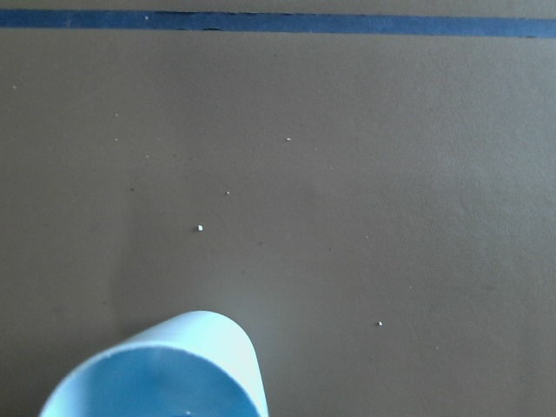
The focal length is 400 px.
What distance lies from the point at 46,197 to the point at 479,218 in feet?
0.751

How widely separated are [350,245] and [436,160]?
6.4cm

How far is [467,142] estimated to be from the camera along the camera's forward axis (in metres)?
0.213

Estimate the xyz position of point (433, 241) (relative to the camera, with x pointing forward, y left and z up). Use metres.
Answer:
(0.212, -0.081, -0.018)

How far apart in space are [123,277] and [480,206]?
0.192m

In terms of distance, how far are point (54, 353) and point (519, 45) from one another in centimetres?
29.5

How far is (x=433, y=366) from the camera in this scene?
0.692ft

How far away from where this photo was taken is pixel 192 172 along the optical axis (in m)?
0.212

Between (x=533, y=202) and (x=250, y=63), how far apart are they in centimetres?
16.7

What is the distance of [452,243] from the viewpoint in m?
0.212

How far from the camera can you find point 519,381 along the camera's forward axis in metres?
0.211

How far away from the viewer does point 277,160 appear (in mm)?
212

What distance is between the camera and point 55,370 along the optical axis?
21.0 cm

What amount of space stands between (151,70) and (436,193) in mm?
164

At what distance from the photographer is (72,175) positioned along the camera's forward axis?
0.211m

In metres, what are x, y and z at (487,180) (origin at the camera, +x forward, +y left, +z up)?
(0.213, -0.110, 0.014)

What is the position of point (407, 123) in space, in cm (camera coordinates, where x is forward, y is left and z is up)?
(21.3, -6.8, 4.4)

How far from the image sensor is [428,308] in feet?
0.694
